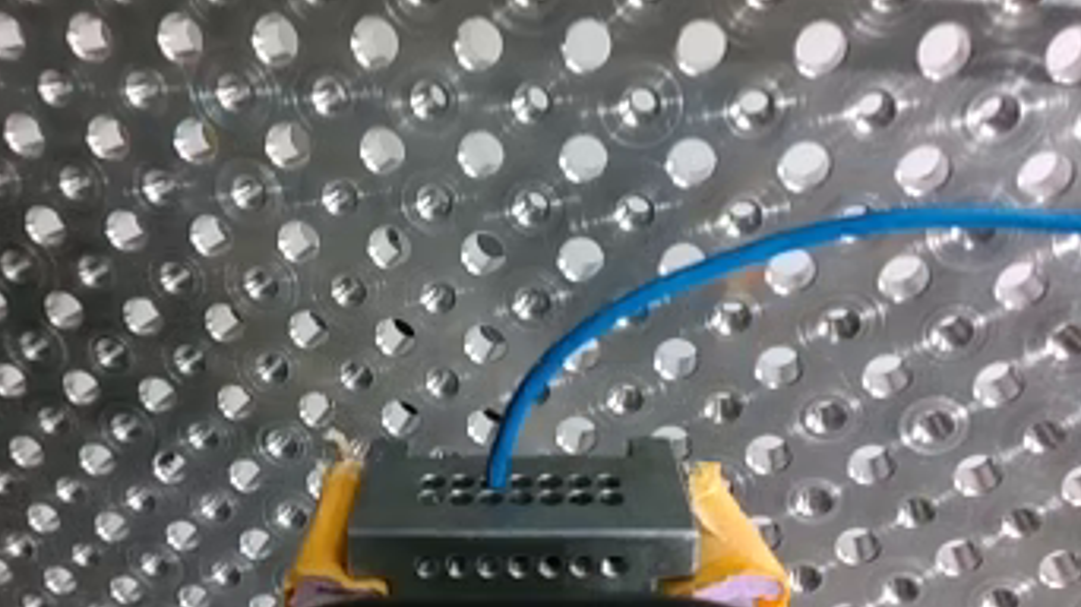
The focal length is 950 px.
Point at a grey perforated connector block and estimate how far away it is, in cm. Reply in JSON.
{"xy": [586, 532], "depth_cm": 11.1}
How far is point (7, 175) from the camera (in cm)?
21.0
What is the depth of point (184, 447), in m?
0.231
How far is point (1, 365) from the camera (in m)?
0.233
